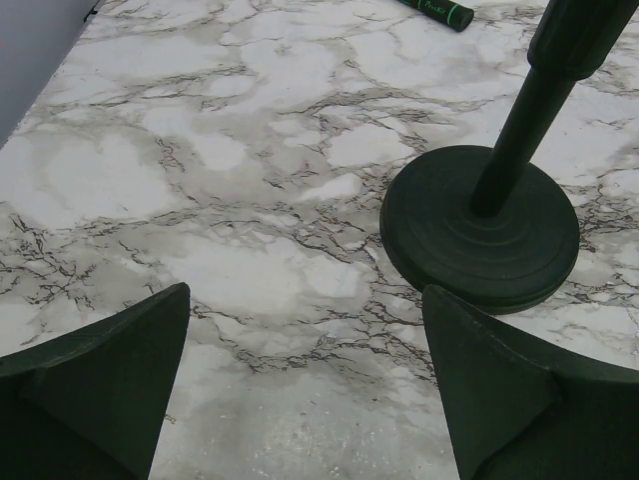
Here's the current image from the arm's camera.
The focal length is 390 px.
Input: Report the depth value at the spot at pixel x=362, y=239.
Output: The spot at pixel x=362, y=239 sits about 23.0 cm away.
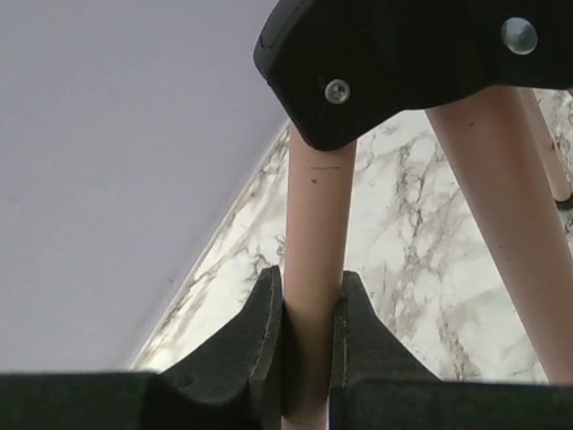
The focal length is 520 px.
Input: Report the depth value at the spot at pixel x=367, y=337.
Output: The spot at pixel x=367, y=337 sits about 9.4 cm away.
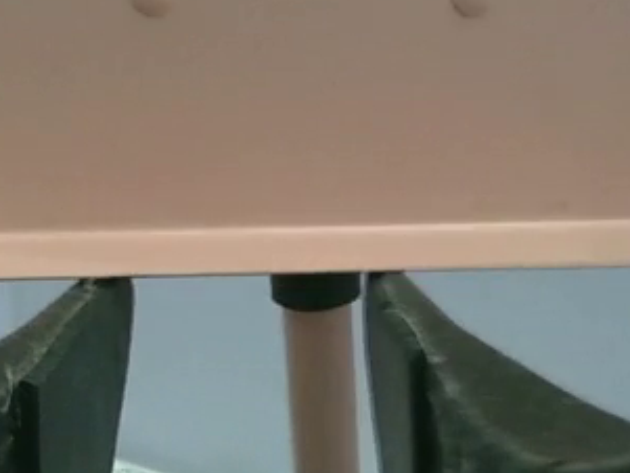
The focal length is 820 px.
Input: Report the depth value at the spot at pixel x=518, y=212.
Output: The spot at pixel x=518, y=212 sits about 15.1 cm away.
